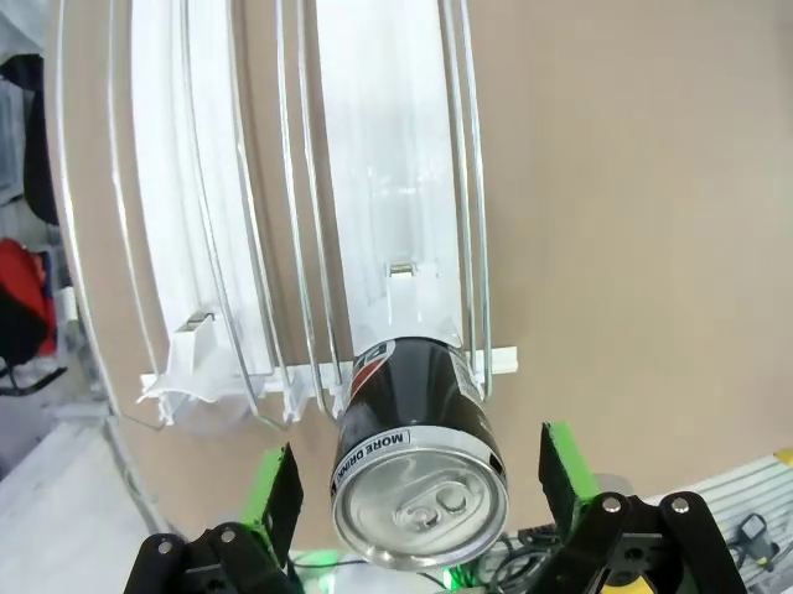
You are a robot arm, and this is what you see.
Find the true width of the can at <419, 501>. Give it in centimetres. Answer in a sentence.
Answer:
In reality, the can at <419, 501> is 4.9 cm wide.
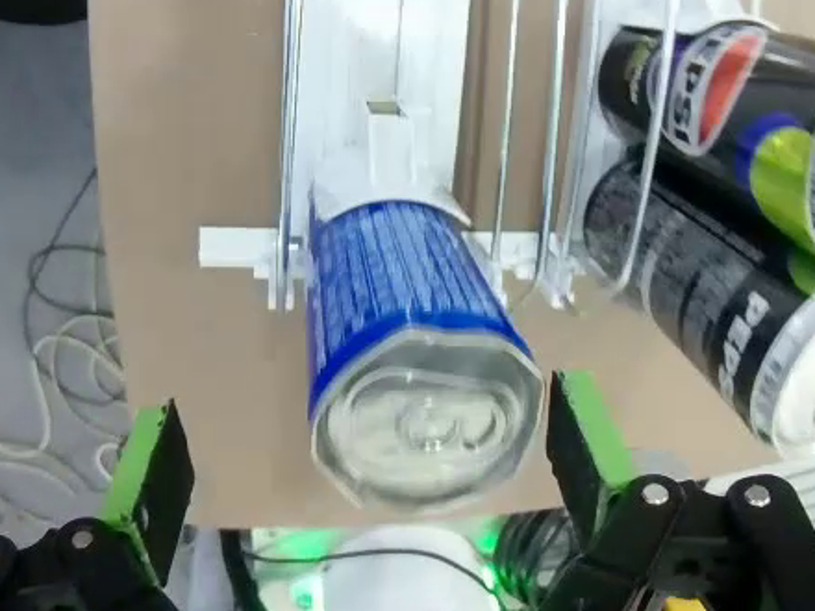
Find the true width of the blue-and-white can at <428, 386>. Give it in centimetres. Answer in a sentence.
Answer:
In reality, the blue-and-white can at <428, 386> is 4.9 cm wide.
